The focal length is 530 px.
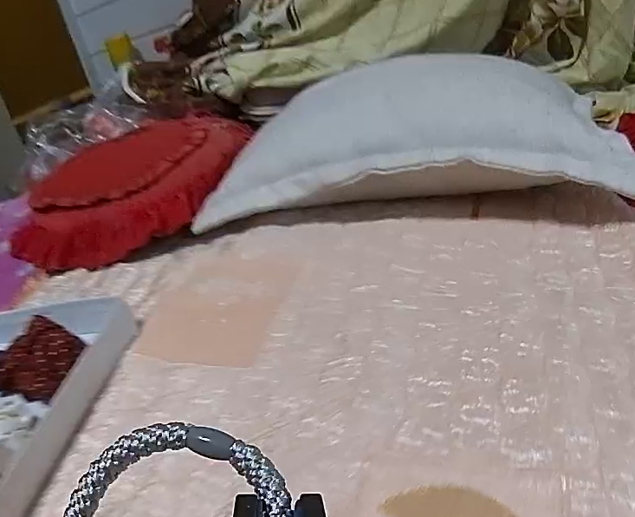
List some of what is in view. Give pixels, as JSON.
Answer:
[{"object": "grey braided hair tie", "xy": [121, 505]}]

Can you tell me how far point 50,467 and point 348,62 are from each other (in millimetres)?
783

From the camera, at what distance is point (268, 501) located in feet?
0.36

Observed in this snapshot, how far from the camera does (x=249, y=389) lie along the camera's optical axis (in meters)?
0.33

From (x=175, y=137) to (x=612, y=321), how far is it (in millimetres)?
506

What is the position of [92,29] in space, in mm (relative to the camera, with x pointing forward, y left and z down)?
(1241, 564, -639)

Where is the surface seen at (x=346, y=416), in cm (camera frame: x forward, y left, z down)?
(29.4, -1.8, 8.9)

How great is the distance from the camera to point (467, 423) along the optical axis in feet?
0.89

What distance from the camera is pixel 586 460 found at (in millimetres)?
232

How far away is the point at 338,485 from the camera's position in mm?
253

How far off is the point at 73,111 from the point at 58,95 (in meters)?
0.41

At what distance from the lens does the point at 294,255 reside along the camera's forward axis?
1.554 ft

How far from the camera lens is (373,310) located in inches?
14.89

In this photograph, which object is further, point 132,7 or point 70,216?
point 132,7

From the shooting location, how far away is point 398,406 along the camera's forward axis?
0.962 feet

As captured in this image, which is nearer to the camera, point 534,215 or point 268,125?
point 534,215

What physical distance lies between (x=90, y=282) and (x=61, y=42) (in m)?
1.05

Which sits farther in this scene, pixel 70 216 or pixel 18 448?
pixel 70 216
